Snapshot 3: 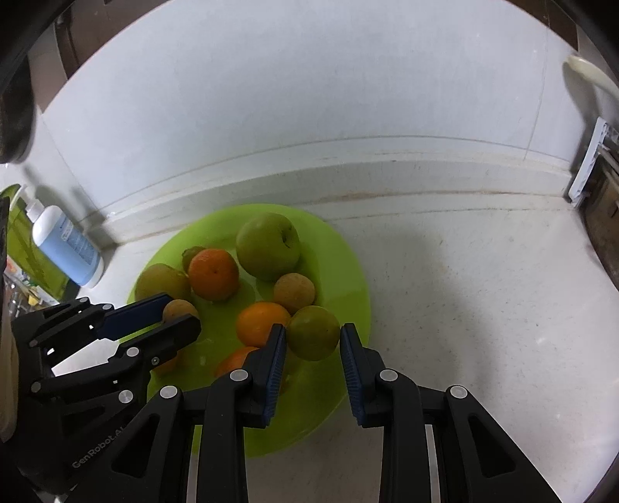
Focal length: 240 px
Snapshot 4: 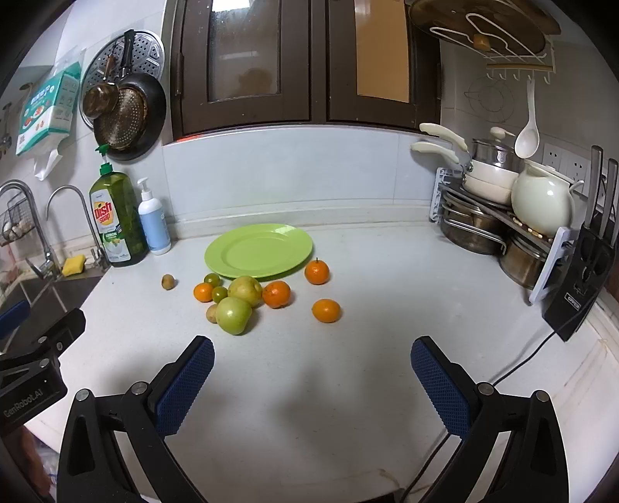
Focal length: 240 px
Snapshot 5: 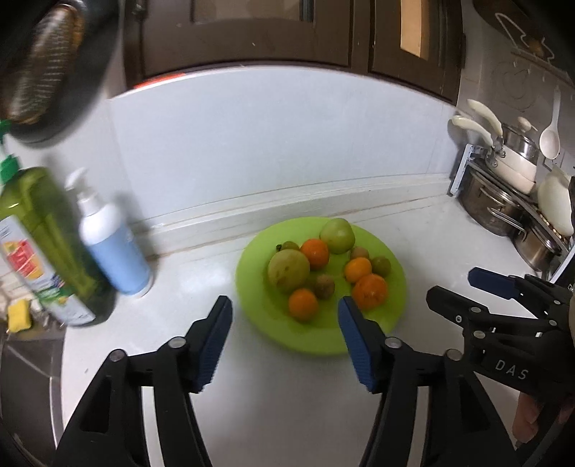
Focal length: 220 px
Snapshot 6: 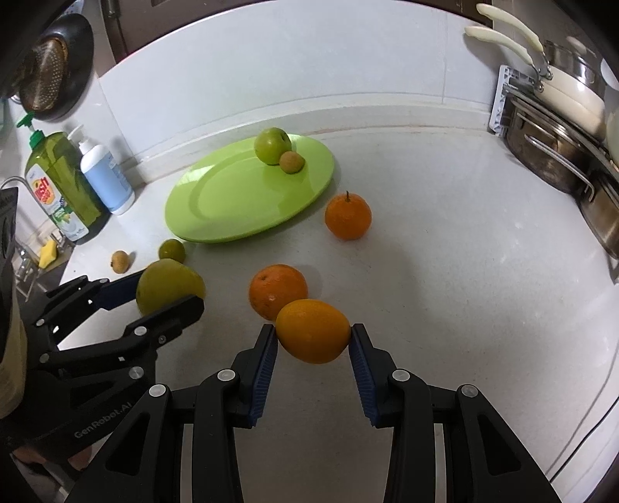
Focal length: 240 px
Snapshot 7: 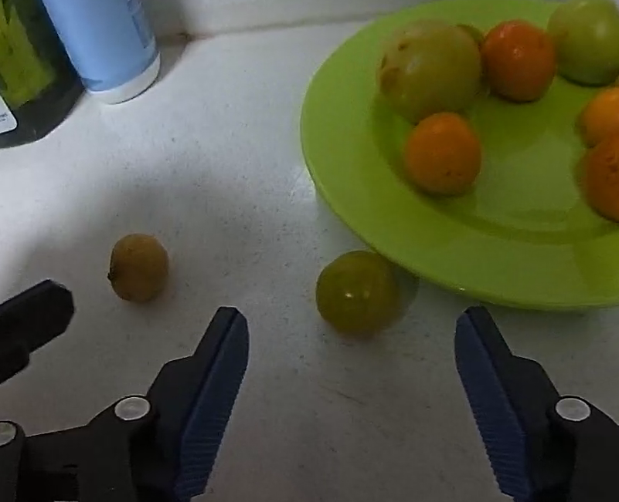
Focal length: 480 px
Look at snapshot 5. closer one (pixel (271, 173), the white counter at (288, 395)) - the white counter at (288, 395)
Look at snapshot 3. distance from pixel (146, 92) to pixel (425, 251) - 30 cm
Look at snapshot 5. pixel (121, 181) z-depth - 23 cm
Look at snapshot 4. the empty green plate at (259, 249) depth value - 49 cm
